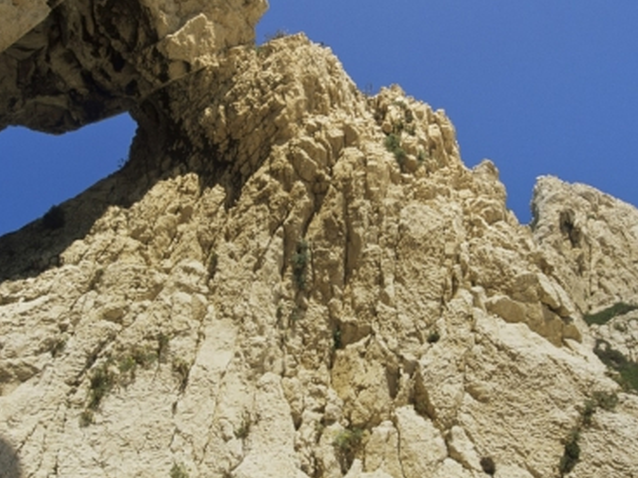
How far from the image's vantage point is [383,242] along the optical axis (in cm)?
1313

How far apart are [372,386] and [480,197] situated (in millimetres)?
5671

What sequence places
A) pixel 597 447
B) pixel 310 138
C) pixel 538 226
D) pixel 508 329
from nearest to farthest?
pixel 597 447 → pixel 508 329 → pixel 310 138 → pixel 538 226

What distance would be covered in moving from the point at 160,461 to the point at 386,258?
18.6 ft

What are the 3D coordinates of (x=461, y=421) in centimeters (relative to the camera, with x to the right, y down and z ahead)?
(240, 306, 1069)

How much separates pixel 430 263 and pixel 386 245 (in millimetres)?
983

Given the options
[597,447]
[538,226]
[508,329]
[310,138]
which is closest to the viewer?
[597,447]

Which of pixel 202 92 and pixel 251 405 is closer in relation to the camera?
pixel 251 405

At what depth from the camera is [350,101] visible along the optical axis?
1605cm

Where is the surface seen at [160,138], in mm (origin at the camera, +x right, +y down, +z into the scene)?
(-4021, -2573, 16371)

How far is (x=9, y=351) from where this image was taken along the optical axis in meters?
11.3

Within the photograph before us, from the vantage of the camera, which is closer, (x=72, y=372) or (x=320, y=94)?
(x=72, y=372)

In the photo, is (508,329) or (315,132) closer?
(508,329)

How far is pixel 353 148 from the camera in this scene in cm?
1444

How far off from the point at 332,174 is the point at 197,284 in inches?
149

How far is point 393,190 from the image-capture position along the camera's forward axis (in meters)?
13.9

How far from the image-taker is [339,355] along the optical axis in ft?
39.4

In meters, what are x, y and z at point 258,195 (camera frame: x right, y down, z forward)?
(-1.32, -0.95, 13.95)

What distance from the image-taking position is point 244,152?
1486 centimetres

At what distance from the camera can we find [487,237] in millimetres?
13520

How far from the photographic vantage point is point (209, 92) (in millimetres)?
15702

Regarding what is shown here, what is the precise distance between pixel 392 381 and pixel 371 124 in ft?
21.8

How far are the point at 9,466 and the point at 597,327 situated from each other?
922 inches
